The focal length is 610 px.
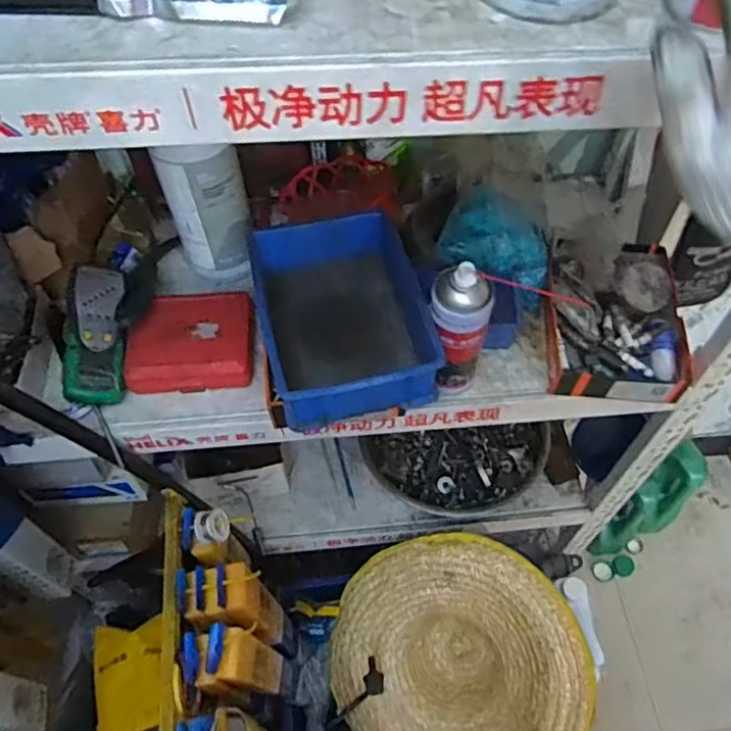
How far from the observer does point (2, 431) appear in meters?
0.709

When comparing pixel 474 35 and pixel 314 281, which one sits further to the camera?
pixel 314 281

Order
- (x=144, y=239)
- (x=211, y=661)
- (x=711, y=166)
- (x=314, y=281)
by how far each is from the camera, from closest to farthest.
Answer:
1. (x=711, y=166)
2. (x=211, y=661)
3. (x=314, y=281)
4. (x=144, y=239)

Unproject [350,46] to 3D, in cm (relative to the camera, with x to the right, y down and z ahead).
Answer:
(-0.8, -20.0, 40.6)

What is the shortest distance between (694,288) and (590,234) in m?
0.188

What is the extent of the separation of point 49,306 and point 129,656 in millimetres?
525

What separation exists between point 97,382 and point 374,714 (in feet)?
2.443

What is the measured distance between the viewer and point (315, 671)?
1.077 metres

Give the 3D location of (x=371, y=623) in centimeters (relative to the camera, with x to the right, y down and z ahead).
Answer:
(1.0, 46.1, 106.1)

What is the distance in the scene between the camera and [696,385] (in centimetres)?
75.4

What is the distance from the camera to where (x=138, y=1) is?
0.425 metres

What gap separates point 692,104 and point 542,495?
902 mm

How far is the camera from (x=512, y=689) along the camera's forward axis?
0.976 metres

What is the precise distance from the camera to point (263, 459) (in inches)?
47.53

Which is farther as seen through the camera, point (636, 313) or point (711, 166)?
point (636, 313)

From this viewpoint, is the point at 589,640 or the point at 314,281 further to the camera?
the point at 589,640

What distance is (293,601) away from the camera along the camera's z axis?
3.841 ft

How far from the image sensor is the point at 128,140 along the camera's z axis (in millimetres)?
429

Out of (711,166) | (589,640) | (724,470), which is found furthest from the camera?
(724,470)

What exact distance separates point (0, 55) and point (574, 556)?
4.022 ft

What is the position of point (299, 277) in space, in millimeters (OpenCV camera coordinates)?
(-80, -107, 776)

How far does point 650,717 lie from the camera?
1293 millimetres
